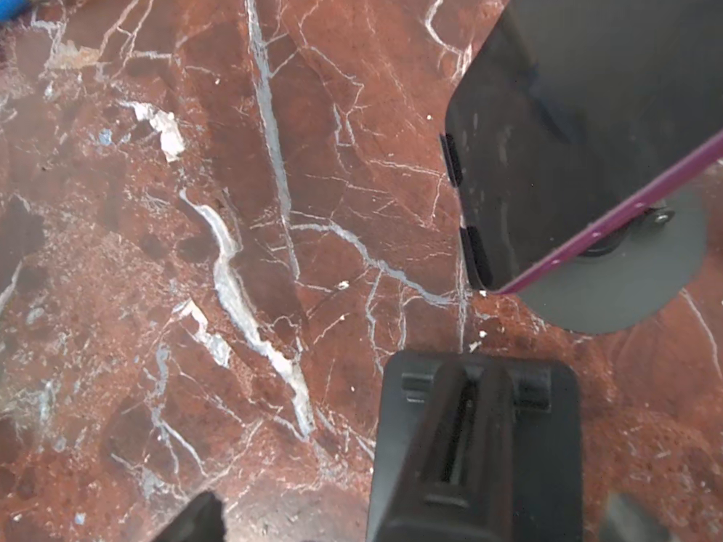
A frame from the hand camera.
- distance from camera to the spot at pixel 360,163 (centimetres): 22.6
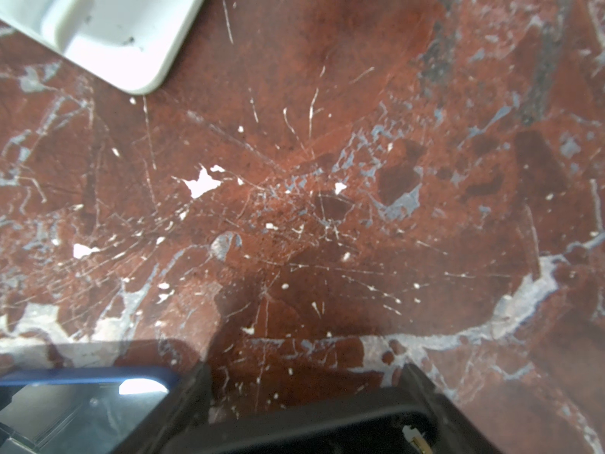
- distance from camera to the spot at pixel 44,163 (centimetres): 9.4
